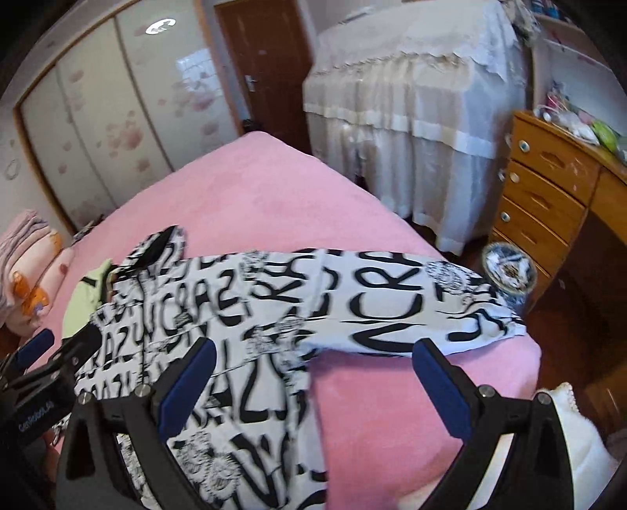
farther from lens, the surface at column 246, row 139 or the surface at column 132, row 187 = the surface at column 132, row 187
farther from lens, the surface at column 335, row 108 or the surface at column 312, row 290 = the surface at column 335, row 108
farther from lens, the surface at column 281, row 439 or the surface at column 315, row 241 = the surface at column 315, row 241
lens-to-surface at column 429, row 145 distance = 77.2 cm
